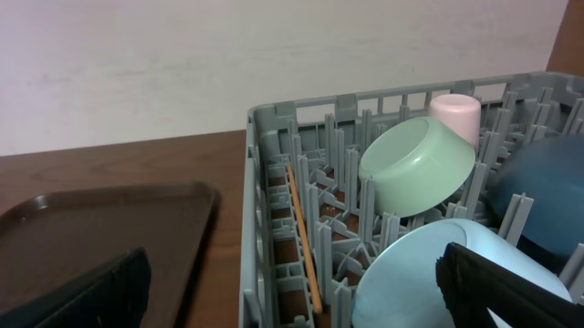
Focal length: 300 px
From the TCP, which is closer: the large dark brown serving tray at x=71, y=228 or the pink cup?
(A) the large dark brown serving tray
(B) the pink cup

B

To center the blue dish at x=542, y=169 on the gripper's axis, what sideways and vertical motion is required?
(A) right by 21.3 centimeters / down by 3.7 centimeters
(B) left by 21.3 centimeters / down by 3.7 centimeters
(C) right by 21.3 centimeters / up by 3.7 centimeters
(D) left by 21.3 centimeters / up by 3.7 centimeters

A

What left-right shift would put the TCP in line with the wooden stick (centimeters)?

Right by 1.7 centimeters

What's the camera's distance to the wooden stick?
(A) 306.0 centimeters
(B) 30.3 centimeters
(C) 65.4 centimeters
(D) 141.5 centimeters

B

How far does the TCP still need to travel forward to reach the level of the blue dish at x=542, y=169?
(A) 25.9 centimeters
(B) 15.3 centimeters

B

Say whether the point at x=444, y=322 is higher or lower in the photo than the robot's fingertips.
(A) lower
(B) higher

A

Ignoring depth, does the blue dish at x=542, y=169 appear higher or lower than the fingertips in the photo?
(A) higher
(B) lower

A

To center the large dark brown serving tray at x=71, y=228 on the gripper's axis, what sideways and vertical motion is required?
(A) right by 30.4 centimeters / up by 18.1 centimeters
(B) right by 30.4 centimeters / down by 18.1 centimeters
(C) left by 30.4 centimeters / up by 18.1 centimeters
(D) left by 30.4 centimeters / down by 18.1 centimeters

D

